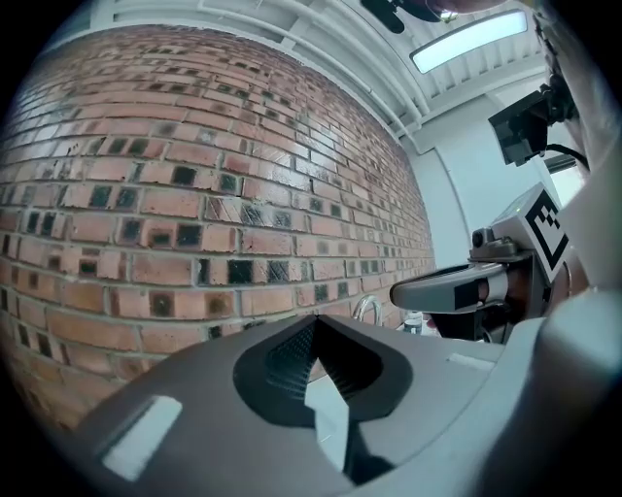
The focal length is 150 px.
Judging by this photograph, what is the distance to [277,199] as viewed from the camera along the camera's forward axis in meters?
0.336

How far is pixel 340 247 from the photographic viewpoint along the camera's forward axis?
0.433 metres

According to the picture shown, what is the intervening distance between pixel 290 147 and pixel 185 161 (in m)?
0.285

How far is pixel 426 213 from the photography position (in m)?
1.281

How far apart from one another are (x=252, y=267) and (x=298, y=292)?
121 millimetres

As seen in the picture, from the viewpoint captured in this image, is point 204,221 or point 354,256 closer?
point 204,221

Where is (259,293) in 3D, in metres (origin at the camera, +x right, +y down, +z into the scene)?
(-0.105, 0.096, 0.277)

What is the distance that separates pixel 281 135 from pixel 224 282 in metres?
0.429

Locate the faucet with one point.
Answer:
(366, 310)

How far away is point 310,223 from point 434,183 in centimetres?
164.2

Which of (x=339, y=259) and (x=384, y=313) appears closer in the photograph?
(x=339, y=259)

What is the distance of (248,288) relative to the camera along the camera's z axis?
0.871ft

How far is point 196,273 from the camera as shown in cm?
21.6

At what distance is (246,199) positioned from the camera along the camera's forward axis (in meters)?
0.292

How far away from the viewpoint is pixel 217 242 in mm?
245

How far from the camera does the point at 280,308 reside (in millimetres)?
294

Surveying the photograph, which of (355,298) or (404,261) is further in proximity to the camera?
(404,261)

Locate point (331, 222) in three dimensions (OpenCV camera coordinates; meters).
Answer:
(0.058, -0.069, 0.430)
